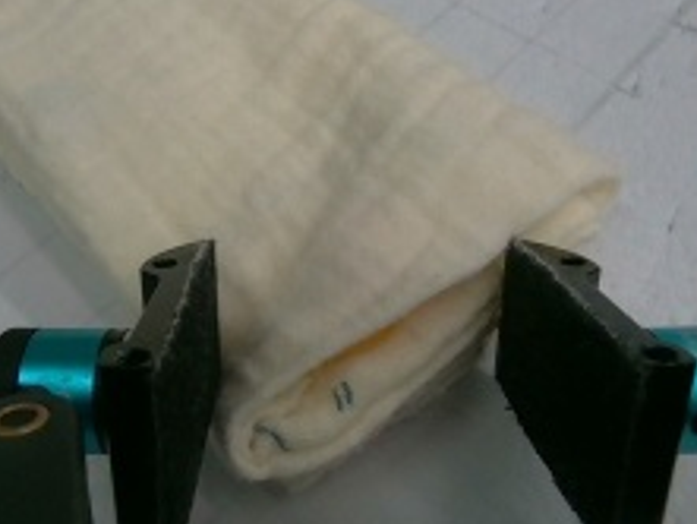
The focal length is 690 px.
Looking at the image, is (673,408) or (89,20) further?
(89,20)

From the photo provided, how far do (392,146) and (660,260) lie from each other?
0.05 meters

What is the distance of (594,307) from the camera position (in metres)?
0.07

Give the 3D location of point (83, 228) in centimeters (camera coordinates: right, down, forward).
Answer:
(-4.3, -0.5, 10.8)

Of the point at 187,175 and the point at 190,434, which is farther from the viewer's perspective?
the point at 187,175

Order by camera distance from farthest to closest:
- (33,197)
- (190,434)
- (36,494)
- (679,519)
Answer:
1. (33,197)
2. (679,519)
3. (190,434)
4. (36,494)

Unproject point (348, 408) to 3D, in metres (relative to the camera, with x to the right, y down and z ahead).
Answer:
(0.000, 0.019, 0.089)

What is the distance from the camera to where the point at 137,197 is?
110 millimetres

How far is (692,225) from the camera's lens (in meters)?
0.12

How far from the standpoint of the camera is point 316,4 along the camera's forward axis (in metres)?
0.13

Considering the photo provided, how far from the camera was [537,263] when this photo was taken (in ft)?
0.28

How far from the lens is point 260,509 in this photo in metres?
0.10

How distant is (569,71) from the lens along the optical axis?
0.472ft

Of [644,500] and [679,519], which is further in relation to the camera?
[679,519]

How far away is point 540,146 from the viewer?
0.10 metres

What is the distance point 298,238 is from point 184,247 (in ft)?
0.06

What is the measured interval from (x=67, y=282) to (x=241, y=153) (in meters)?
0.04

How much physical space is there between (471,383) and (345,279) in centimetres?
2.3

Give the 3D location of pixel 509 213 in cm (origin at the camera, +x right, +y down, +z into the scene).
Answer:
(2.3, -0.7, 10.0)

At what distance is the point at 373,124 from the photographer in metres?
0.11

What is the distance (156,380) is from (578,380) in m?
0.04

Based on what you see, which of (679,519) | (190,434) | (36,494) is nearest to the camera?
(36,494)

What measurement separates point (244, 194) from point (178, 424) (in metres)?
0.05
